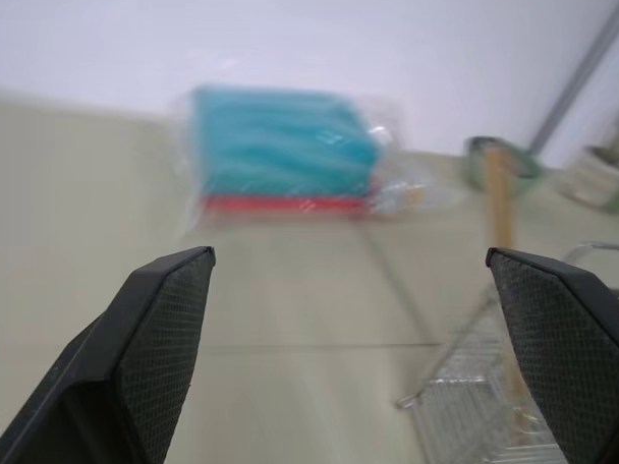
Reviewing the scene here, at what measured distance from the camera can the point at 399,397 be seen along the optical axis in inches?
12.88

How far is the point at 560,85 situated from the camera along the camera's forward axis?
733mm

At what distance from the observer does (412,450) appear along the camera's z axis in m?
0.293

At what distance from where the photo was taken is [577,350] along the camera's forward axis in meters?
0.068

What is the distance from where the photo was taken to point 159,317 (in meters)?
0.069

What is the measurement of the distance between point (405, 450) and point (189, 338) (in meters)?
0.268

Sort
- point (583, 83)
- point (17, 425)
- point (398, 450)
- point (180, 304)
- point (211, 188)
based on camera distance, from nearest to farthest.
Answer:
point (17, 425) < point (180, 304) < point (398, 450) < point (211, 188) < point (583, 83)

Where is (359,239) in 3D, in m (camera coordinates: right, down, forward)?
(0.060, 0.009, 0.482)

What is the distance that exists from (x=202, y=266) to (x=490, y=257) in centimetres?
7.3

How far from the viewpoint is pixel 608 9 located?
648 mm

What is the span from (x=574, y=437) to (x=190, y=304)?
75mm

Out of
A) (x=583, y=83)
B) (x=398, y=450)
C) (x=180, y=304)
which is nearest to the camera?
(x=180, y=304)

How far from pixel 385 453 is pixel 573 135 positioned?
2.489 feet

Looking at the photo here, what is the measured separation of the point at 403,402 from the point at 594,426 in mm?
280

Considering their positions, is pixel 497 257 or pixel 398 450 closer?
pixel 497 257

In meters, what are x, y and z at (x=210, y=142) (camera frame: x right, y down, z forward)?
(-0.113, -0.102, 0.462)

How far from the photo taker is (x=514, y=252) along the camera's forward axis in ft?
0.312

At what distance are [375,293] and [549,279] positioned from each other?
1.133ft

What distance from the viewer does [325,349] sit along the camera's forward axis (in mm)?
348

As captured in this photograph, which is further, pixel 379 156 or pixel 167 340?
pixel 379 156

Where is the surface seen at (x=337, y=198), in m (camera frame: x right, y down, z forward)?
(0.034, -0.040, 0.491)

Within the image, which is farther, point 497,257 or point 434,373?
point 434,373

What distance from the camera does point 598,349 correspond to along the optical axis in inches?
2.46
